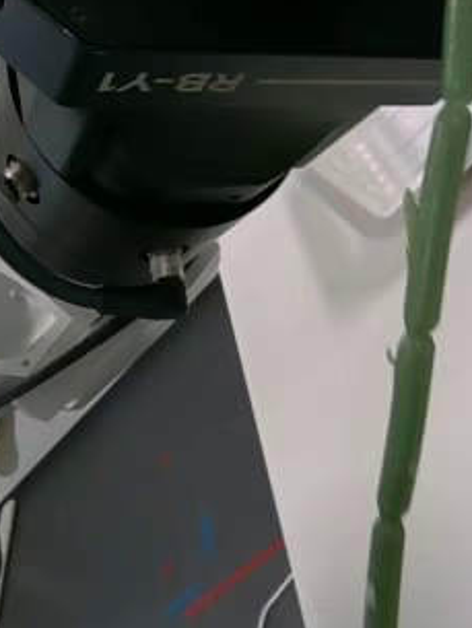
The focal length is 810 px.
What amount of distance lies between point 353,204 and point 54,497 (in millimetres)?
2554

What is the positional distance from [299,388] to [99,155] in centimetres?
50.2

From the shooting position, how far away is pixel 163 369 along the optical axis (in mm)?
2806

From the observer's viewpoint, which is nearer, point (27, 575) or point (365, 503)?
point (365, 503)

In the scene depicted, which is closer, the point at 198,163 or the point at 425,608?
the point at 198,163

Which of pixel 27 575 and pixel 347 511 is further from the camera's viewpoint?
pixel 27 575

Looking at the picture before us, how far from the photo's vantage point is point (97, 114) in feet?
0.555

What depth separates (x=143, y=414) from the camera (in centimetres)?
273.9

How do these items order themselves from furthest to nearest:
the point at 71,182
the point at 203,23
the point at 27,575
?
the point at 27,575, the point at 71,182, the point at 203,23

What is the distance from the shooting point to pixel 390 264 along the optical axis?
26.24 inches

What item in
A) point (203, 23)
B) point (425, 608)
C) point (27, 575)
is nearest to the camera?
point (203, 23)

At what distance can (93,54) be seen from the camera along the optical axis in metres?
0.136

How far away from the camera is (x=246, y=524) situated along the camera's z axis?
1.968 metres

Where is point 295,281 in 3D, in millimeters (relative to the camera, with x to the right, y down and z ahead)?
(55, -30, 773)

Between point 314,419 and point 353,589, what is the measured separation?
0.519 feet

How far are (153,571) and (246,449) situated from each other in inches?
16.44

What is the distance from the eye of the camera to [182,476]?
231.7 cm

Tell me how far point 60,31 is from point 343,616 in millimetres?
442

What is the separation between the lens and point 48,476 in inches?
121.55

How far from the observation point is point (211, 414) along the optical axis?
2384 mm

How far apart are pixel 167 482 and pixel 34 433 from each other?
38.49 inches

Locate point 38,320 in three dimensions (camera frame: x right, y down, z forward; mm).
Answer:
(-83, 3, 334)

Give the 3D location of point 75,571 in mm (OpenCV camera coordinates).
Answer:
(-507, 816, 2494)
